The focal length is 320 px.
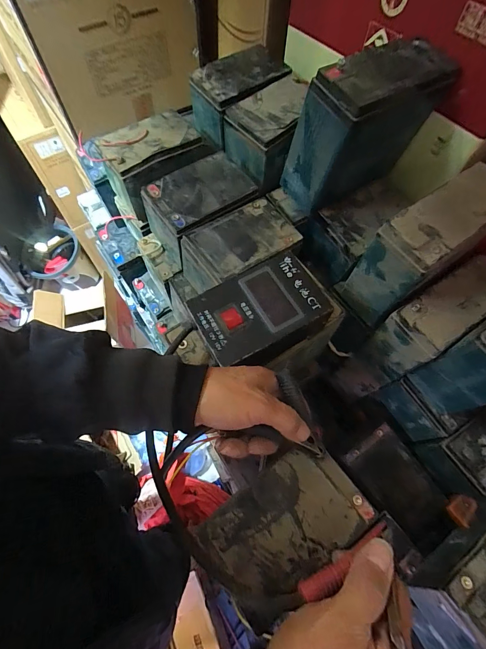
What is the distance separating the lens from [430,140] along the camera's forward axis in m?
0.46

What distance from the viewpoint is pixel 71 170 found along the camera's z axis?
109.4cm

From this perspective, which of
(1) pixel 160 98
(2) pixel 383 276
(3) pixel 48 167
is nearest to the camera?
(2) pixel 383 276

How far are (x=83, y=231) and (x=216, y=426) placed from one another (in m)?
1.30

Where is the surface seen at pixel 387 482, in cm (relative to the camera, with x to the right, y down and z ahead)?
(23.3, 25.5, 51.2)

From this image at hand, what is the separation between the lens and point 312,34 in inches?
21.36

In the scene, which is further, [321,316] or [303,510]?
[321,316]

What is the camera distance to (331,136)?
0.39 metres

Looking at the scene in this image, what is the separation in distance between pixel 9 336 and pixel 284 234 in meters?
0.35

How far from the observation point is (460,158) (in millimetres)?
444

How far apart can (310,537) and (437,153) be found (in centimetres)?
51.5

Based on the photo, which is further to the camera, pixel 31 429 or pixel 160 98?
pixel 160 98

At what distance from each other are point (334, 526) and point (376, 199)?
45.6 cm

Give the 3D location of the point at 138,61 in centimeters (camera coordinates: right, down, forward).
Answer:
(-21.5, -54.1, 66.4)

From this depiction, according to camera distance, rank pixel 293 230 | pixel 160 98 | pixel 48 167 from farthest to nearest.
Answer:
pixel 48 167 > pixel 160 98 > pixel 293 230

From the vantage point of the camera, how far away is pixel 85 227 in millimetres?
1298

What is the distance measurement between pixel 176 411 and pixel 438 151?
1.629ft

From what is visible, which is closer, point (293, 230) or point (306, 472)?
point (306, 472)

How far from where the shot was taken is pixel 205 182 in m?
0.48

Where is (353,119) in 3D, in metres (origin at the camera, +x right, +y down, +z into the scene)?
(0.120, -0.223, 0.352)

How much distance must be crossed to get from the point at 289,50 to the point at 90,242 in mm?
1088

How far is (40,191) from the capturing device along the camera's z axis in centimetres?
150.5

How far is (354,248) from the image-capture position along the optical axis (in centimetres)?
46.7
